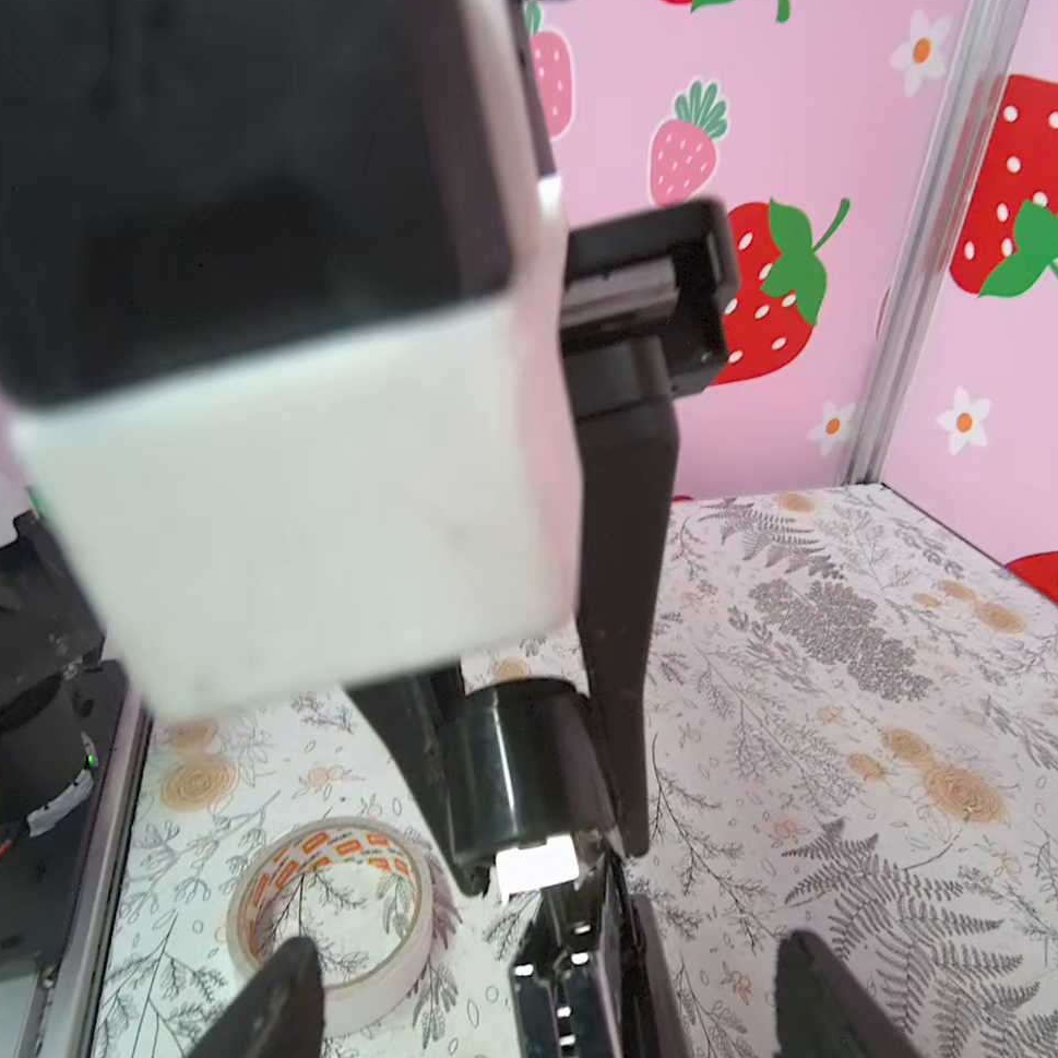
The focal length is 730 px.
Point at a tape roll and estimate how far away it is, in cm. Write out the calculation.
Pixel: (346, 847)
Opposite edges: (251, 862), (421, 971)
Span in the image = sqrt((421 - 251)**2 + (971 - 862)**2) = 202 px
Actual span ~ 9.7 cm
Distance = focal length * actual span / span in the image = 730 * 9.7 / 202 = 35.1 cm
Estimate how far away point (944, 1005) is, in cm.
34.1
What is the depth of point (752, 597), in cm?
61.2
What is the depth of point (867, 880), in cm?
39.3
